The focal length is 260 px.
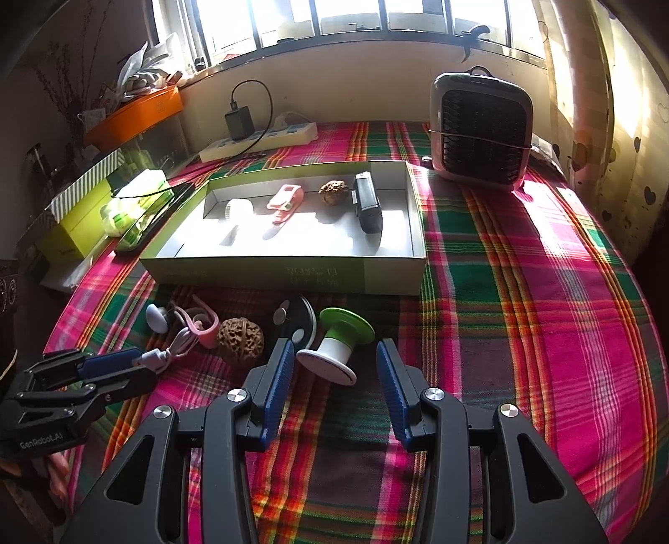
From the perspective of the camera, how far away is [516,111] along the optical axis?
165mm

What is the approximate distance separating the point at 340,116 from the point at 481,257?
0.471m

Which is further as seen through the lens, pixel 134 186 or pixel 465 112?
pixel 134 186

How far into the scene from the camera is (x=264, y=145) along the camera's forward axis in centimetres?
42.6

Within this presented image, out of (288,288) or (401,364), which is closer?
(401,364)

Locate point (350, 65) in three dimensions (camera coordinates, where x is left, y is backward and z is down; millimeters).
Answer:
(-38, -394, -447)

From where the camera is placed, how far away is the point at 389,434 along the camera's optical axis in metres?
0.114

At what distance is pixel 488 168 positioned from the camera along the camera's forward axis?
0.224 meters

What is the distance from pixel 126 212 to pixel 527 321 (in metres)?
0.517

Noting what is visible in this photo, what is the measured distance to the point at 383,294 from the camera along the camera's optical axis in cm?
17.3

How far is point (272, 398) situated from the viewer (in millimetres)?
80

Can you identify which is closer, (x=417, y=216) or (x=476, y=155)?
(x=417, y=216)

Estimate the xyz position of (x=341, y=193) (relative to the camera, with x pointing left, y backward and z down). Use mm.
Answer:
(-9, -239, -84)

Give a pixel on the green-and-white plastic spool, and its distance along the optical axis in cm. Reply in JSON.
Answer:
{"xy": [335, 345], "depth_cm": 12.7}

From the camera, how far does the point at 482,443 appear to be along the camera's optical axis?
0.061m

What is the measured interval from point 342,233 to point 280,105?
1.509ft

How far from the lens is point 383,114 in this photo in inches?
18.46

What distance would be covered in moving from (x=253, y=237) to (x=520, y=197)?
309mm
